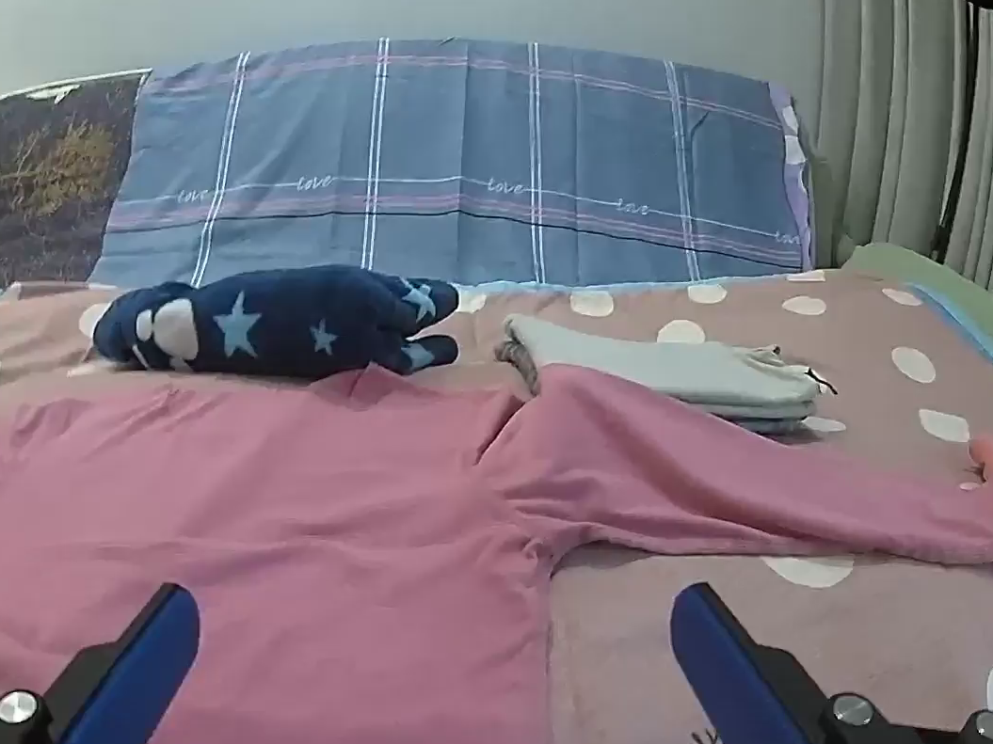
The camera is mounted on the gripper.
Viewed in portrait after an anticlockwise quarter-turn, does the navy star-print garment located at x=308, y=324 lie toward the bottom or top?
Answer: bottom
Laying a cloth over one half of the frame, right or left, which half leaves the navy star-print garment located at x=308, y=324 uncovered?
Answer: right
